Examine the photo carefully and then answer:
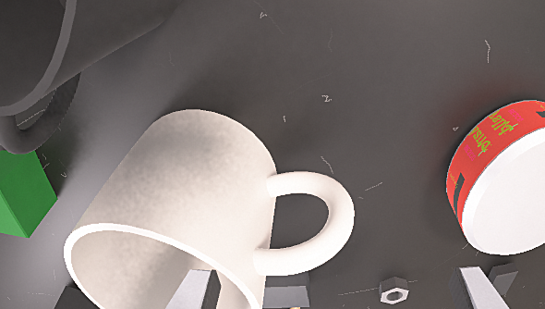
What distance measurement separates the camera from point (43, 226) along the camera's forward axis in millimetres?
230

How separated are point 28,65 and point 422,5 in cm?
15.7

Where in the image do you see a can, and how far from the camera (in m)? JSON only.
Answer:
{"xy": [520, 178], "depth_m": 0.120}

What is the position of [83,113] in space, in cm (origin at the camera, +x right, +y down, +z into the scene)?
(-10.7, -2.2, 16.7)

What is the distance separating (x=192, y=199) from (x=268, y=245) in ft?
0.144

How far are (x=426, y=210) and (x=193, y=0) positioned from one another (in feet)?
0.543

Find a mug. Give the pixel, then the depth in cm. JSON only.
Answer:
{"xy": [202, 213], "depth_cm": 10.8}

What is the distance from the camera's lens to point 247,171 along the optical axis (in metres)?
0.140

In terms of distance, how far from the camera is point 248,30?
136mm

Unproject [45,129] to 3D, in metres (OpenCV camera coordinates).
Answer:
(-0.099, -0.010, 0.123)

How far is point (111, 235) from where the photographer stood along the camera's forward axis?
148 millimetres

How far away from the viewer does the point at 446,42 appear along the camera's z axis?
127 millimetres

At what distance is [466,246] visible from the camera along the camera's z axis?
193 mm

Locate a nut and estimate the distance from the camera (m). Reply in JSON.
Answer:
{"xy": [391, 287], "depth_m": 0.209}

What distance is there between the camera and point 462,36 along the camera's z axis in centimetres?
12.4

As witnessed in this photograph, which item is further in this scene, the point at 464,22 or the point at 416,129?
the point at 416,129

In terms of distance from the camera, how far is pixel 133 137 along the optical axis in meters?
0.172

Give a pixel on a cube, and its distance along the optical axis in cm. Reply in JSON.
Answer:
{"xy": [13, 192], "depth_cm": 16.4}

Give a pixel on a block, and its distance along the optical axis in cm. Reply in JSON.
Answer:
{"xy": [287, 290], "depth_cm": 20.0}

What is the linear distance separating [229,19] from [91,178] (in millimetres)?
133
